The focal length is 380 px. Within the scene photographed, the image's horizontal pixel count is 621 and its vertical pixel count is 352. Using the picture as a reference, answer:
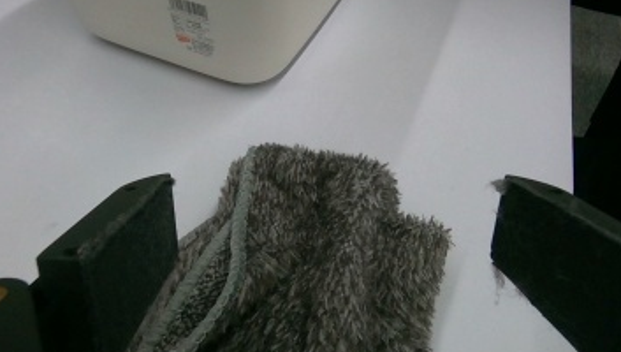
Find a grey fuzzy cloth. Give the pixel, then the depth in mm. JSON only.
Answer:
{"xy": [315, 254], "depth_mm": 154}

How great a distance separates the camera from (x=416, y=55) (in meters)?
0.29

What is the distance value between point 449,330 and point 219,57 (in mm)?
199

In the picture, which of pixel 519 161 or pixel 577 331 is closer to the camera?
pixel 577 331

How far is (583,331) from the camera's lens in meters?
0.08

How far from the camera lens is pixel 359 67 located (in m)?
0.28

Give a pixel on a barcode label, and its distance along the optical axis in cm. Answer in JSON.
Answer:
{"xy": [192, 23], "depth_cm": 22.3}

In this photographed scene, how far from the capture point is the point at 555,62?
0.29 meters

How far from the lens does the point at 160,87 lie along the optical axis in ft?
0.85

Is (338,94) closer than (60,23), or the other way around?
(338,94)

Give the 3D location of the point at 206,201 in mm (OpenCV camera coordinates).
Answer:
(-57, 14, 210)

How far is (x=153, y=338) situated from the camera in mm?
137

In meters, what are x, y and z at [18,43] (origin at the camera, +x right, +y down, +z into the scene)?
(-0.220, -0.100, 0.278)

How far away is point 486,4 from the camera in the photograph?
0.33 meters

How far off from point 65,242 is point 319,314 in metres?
0.09

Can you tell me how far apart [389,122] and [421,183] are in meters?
0.05

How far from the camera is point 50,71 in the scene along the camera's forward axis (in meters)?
0.26

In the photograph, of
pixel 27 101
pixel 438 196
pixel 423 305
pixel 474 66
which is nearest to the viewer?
pixel 423 305

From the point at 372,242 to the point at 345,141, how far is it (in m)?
0.09
